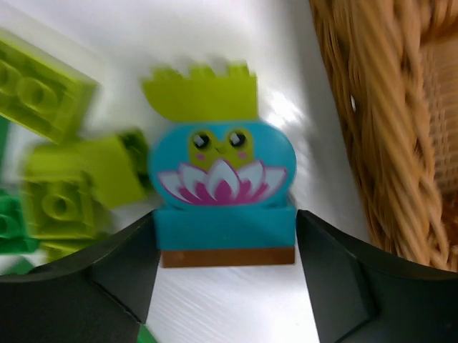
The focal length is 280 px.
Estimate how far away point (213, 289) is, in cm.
16.9
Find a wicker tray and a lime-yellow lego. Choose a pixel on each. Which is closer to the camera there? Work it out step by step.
Wicker tray: at (390, 51), depth: about 8.0 cm
Lime-yellow lego: at (204, 96), depth: about 11.4 cm
Compare the depths: 8.0 < 11.4
Closer: wicker tray
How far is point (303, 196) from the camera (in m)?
0.154
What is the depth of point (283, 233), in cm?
12.6
